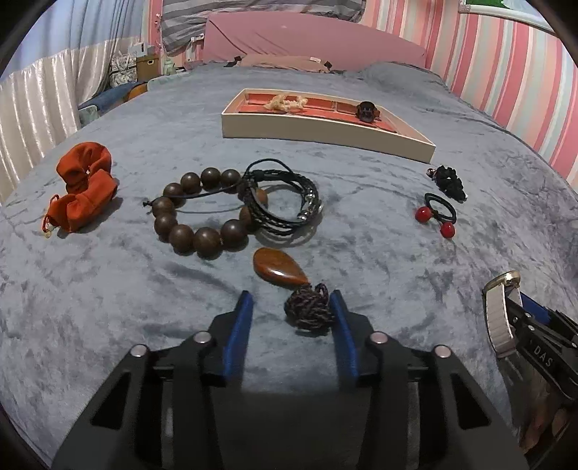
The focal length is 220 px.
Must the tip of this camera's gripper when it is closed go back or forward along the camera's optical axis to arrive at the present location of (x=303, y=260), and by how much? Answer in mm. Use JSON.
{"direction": "forward", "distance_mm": 19}

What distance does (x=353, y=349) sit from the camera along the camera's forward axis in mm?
73

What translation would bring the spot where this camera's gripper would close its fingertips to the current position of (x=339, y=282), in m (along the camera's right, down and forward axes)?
(0.032, -0.006, 0.009)

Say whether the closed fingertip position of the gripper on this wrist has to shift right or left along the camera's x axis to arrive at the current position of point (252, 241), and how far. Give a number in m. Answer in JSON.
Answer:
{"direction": "left", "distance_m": 0.026}

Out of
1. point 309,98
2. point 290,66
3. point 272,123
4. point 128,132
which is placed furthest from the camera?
point 290,66

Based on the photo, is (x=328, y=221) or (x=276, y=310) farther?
(x=328, y=221)

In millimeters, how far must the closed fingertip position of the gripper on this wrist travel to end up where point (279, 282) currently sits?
10

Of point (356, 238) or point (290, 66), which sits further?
point (290, 66)

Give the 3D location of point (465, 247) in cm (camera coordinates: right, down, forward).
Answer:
(18.4, 1.1, 18.1)

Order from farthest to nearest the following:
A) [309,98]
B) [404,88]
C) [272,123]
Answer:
[404,88], [309,98], [272,123]

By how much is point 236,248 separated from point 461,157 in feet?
1.761

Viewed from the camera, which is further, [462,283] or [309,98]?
[309,98]

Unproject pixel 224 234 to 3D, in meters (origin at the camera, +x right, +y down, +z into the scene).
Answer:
(-0.044, -0.002, 0.147)

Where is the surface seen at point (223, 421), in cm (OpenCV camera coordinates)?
(-3.1, 8.5, 7.3)

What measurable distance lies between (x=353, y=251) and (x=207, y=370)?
0.415 ft

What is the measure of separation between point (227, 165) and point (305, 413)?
226mm

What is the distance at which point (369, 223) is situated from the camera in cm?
18.0

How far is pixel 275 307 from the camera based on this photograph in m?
0.122

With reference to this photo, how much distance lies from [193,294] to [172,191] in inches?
3.81

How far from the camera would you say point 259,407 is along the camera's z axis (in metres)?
0.080

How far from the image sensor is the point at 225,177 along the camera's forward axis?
0.189 meters

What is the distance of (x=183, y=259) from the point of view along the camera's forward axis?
5.50 inches

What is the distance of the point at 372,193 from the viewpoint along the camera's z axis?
0.691 ft

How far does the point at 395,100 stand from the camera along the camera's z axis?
0.812 m

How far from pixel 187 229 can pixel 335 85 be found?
97.9cm

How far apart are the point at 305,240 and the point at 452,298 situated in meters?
0.127

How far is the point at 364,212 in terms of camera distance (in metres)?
0.189
